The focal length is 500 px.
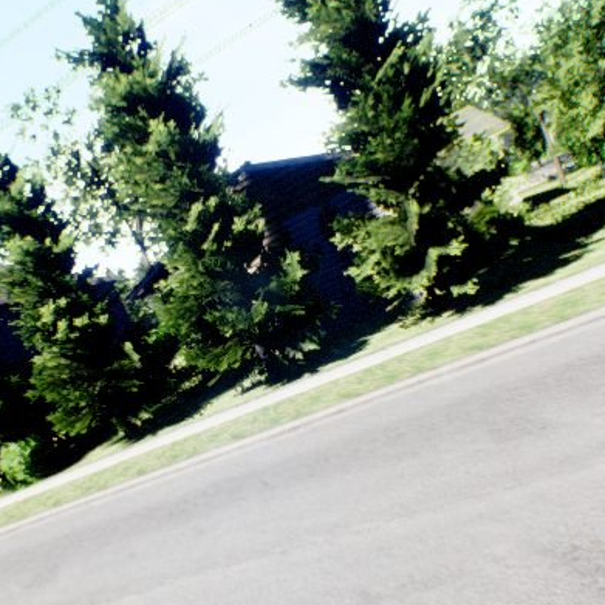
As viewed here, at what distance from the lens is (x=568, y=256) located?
14.9m

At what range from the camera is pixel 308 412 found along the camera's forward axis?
10.4 m

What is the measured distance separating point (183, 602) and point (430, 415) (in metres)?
4.64

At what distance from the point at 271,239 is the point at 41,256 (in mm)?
7760

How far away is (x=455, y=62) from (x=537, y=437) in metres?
73.5

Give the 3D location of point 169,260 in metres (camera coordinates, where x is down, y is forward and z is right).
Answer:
(-1.16, 14.04, -3.86)

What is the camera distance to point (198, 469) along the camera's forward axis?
1007 cm

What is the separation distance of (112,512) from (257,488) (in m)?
3.89

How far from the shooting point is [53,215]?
1623 cm

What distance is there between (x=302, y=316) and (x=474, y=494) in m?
9.68

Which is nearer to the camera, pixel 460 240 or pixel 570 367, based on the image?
pixel 570 367

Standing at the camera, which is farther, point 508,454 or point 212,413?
point 212,413

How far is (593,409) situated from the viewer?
631cm

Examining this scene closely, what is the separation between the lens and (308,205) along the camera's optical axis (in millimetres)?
17845

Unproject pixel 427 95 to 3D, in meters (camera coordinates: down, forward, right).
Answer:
(-4.78, 12.64, 2.84)

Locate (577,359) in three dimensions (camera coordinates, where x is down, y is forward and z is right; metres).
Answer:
(0.91, 7.91, 4.07)

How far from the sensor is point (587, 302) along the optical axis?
9968mm

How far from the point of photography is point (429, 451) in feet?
22.6

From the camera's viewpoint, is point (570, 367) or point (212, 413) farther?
point (212, 413)

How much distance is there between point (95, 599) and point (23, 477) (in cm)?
1075

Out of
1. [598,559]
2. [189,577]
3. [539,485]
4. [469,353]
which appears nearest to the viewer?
[598,559]

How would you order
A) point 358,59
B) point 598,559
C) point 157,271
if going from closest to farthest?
point 598,559
point 358,59
point 157,271

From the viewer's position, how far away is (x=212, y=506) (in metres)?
7.88
